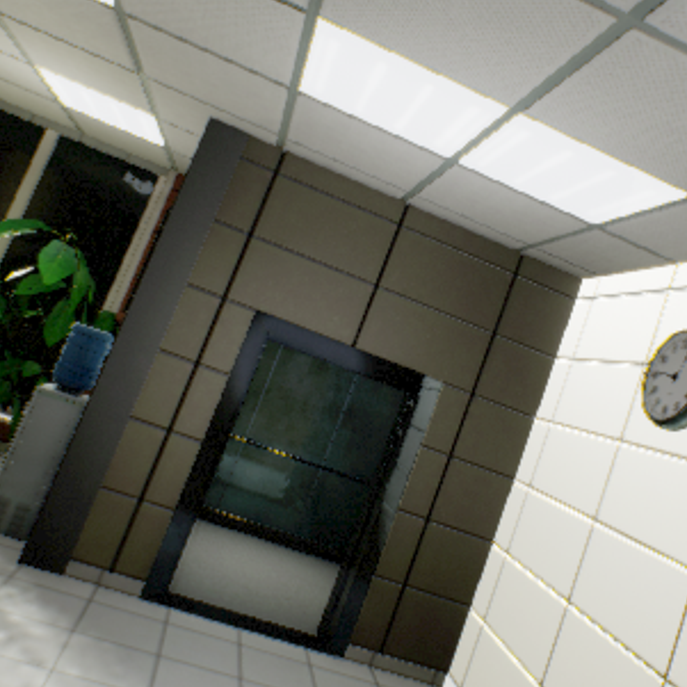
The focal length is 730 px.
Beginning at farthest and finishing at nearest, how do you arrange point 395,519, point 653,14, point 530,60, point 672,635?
point 395,519 → point 672,635 → point 530,60 → point 653,14

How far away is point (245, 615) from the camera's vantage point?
560 cm

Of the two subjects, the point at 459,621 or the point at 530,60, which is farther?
the point at 459,621

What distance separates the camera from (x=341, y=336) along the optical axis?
5457 mm

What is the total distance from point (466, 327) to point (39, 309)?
167 inches

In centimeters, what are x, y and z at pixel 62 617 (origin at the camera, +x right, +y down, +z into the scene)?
(-161, 158, 458)

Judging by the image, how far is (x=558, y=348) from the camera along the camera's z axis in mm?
5704

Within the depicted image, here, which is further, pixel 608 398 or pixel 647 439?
pixel 608 398

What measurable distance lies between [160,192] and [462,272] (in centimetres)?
380

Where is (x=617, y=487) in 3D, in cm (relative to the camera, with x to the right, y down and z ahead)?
(164, 84, 426)

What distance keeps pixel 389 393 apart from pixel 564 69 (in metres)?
5.63

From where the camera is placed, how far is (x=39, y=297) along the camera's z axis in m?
7.91

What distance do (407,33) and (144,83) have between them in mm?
2816

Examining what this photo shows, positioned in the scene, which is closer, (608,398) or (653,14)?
(653,14)

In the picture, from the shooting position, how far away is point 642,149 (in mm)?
3098

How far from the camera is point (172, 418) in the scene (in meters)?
5.30

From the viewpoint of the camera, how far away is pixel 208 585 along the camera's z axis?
596 cm

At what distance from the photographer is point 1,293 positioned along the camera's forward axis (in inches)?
295

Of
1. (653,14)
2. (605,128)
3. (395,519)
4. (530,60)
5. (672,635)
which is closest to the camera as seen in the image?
(653,14)

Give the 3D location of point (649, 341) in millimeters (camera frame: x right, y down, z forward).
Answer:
(1945, -25, 4462)

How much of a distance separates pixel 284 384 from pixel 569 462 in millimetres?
3742

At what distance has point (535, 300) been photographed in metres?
5.67

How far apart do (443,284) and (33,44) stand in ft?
11.2
